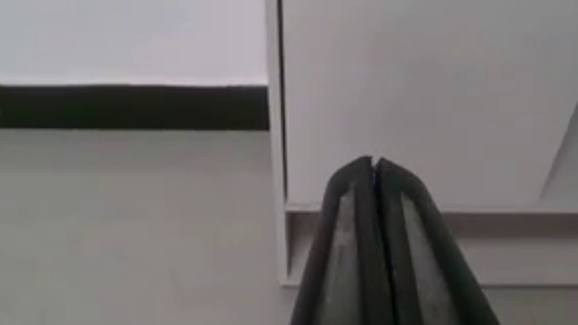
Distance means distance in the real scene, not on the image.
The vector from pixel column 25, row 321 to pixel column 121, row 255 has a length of 10.9 cm.
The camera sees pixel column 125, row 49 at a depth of 73.1 cm.
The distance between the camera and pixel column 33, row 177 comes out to 74.1 cm.
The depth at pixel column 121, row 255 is 67.2 cm.
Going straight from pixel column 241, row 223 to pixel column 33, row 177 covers 24.2 cm.
